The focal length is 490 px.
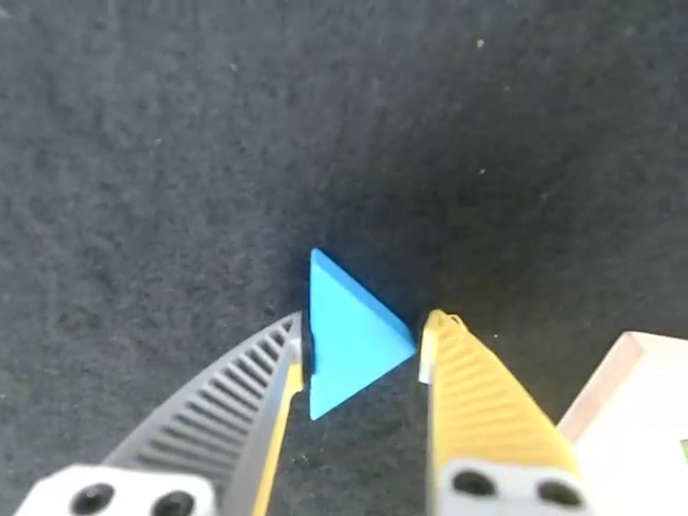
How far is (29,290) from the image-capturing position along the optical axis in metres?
0.101

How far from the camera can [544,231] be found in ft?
0.293

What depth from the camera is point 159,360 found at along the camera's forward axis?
4.33 inches

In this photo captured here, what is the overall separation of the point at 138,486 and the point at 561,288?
0.266 ft

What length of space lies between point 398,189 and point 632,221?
0.042 m

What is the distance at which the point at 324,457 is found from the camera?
0.127 metres

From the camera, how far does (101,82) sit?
78 mm

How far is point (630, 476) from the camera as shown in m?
0.126

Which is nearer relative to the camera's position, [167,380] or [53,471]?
[167,380]

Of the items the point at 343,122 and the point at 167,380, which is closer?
the point at 343,122

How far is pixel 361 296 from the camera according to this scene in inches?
3.85

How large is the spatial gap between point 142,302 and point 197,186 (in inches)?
1.20

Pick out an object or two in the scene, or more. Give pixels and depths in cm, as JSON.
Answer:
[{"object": "light-blue triangle", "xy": [349, 333], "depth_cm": 10.2}, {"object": "tray", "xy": [634, 403], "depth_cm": 11.3}]

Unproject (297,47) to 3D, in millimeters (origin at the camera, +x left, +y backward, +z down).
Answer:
(5, -74, -31)

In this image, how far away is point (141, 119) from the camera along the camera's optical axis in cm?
8.1

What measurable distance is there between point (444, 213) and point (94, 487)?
0.070 metres

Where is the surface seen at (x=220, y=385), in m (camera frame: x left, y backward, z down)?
(0.022, -0.094, 0.026)
